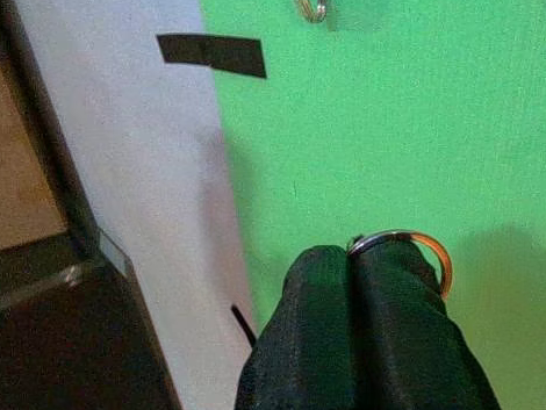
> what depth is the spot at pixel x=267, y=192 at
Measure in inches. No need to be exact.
Roughly 10 in from the viewpoint.
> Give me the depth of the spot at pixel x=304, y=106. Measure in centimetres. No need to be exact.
Roughly 19 cm from the viewpoint.
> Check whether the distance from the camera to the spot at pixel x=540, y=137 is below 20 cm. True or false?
True
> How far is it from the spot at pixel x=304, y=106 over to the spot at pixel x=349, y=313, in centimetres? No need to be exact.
Straight line: 14 cm.
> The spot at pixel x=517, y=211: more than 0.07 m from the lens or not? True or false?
True
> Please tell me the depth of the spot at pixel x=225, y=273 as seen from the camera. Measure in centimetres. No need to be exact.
Looks like 35 cm.
